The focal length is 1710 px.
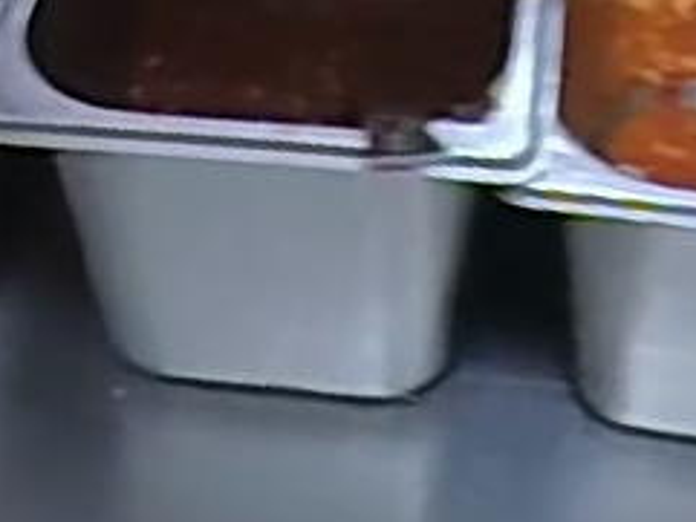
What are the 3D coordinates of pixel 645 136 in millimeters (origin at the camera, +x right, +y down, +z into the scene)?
(114, -48, 671)

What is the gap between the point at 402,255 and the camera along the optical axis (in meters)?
0.55

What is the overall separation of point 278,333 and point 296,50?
5.35 inches

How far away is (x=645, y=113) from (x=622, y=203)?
0.659ft

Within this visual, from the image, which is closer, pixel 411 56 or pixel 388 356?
pixel 388 356

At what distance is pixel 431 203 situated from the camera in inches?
21.36

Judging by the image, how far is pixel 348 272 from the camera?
552 millimetres

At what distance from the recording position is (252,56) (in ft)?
2.12

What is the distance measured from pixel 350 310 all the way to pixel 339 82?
110 mm

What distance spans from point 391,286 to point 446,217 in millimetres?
31

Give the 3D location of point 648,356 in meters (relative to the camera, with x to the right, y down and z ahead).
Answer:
(0.098, 0.031, 0.572)

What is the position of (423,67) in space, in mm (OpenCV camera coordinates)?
(28, -72, 643)

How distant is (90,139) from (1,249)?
5.40 inches

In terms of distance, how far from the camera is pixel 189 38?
0.65m

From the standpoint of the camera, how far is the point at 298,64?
0.65 metres

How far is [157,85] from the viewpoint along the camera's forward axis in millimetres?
628

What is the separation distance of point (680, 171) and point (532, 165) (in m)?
0.21

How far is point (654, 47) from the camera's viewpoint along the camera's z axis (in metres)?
0.69

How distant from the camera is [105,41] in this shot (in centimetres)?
61.9
